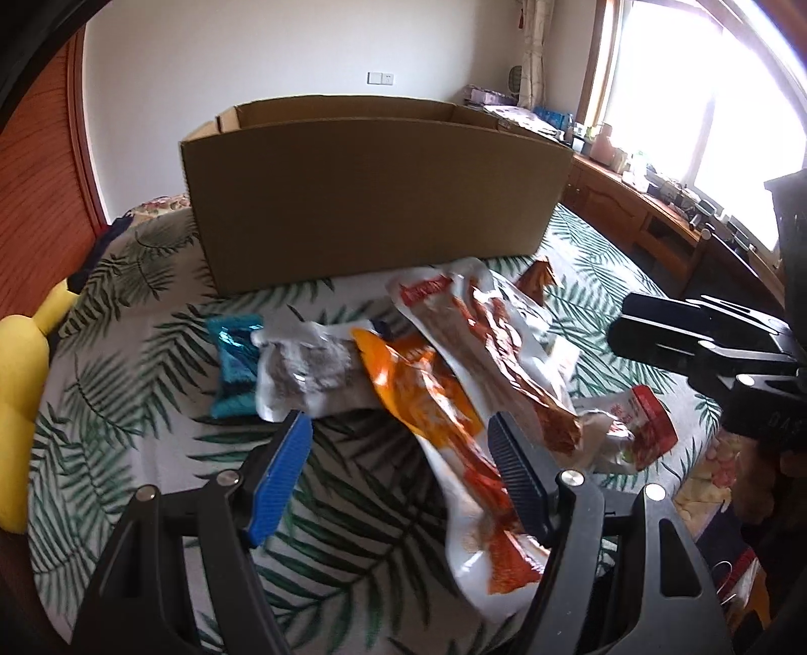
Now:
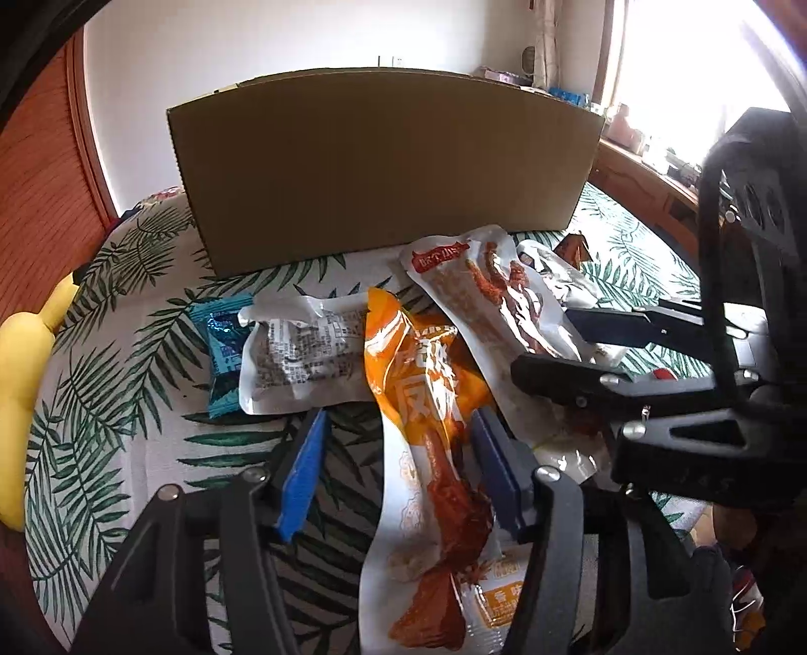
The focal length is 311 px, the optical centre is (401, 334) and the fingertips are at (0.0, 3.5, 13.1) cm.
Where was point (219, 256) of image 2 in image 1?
[222, 277]
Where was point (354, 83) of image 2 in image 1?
[350, 130]
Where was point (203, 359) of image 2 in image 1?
[208, 369]
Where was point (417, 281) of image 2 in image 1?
[405, 315]
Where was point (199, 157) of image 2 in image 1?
[211, 190]
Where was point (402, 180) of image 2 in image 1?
[388, 214]
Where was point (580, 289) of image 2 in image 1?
[534, 316]
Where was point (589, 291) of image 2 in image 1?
[542, 318]
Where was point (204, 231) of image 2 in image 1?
[209, 254]
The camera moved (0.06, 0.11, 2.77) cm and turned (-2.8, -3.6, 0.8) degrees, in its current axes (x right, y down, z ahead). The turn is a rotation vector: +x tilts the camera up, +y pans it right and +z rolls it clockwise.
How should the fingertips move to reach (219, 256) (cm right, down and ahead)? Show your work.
Same point in image 1: (222, 277)
Lens distortion: large, but it has little effect on this depth
With the camera's turn undone = (222, 277) rotated by (2.8, 3.6, -0.8) degrees = (245, 266)
Shift in x = 245 − 219 = 26 px
Pixels from centre = 245 − 401 = -156 px
Depth = (focal length × move right − pixels from centre × move ahead) / shift = (311 × 0.06 − (-156) × 2.77) / 26 = (18.66 − (-432.12)) / 26 = 450.78 / 26 = 17.3 cm
Right of the camera ≈ -11.8 cm
Down from the camera ≈ -5.1 cm
From the fingertips = (right, down, depth) − fingertips = (-11.8, -5.1, 17.3) − (0.0, 3.5, 13.1) = (-11.8, -8.6, 4.2) cm
Would the fingertips close on that exact spot? no
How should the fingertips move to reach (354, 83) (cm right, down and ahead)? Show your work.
Same point in image 1: (350, 130)
Lens distortion: too large to triangulate
Depth ≈ 11.6 cm
Right of the camera ≈ -2.3 cm
Down from the camera ≈ -12.5 cm
From the fingertips = (right, down, depth) − fingertips = (-2.3, -12.5, 11.6) − (0.0, 3.5, 13.1) = (-2.3, -16.0, -1.5) cm
Would the fingertips close on that exact spot? no
